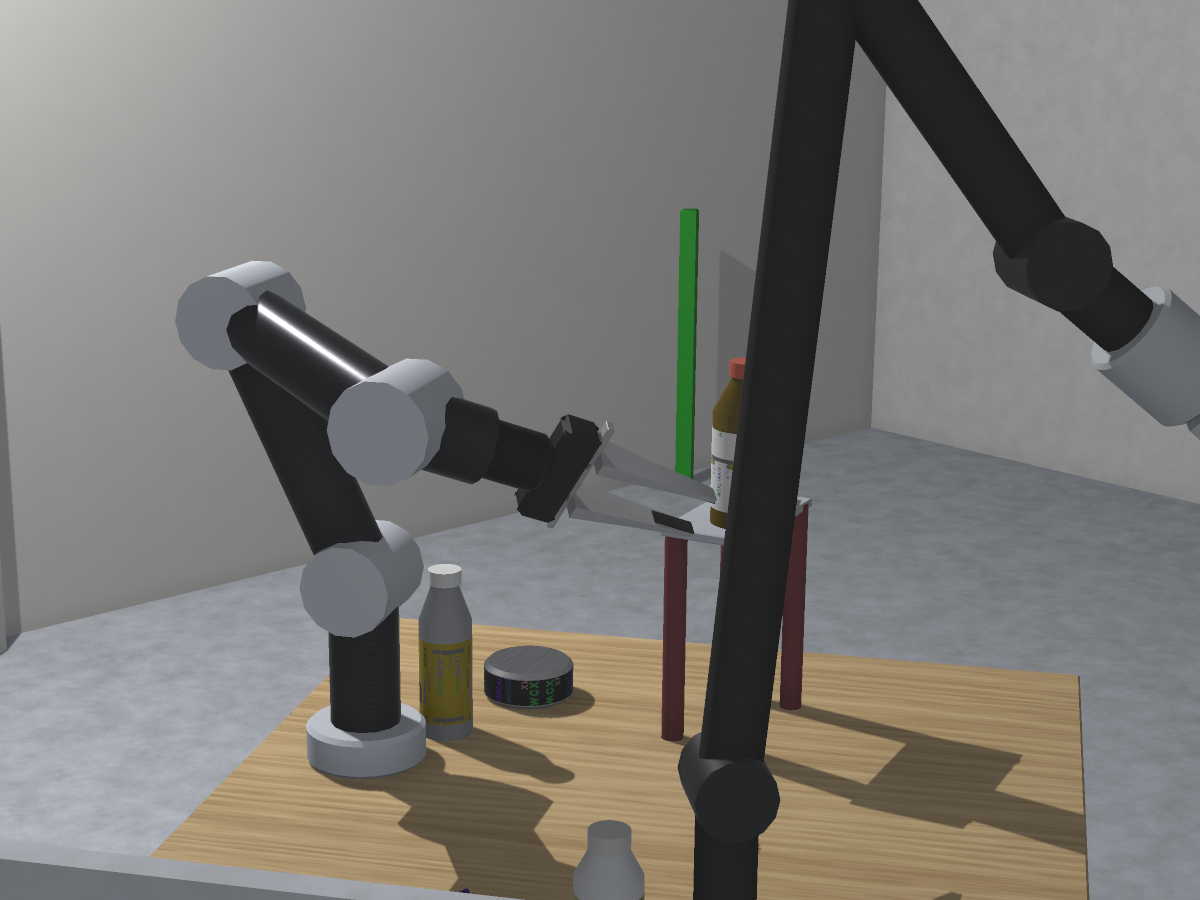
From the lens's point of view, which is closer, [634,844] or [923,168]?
[634,844]

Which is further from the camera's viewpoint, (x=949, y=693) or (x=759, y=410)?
(x=949, y=693)

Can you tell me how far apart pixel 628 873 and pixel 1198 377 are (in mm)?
499

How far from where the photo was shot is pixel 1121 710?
11.561ft

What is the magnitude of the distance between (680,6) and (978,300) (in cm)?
116.0

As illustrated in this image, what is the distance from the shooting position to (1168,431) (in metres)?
4.870

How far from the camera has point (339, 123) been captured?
13.611 feet

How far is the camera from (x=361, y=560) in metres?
1.632

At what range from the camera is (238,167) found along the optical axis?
400.1 centimetres

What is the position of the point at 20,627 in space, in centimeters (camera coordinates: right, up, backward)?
(-114.2, -35.0, -386.2)

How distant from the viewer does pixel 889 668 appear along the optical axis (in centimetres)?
194.8

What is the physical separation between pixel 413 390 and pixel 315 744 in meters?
0.405

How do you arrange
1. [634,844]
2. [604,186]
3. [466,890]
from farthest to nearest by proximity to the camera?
1. [604,186]
2. [634,844]
3. [466,890]

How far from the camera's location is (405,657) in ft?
6.450

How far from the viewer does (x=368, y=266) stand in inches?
168.16

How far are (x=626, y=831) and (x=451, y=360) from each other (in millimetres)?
3204

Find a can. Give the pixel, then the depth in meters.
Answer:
(528, 677), 1.825 meters

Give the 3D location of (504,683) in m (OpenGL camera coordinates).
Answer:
(-0.089, -0.218, -1.831)
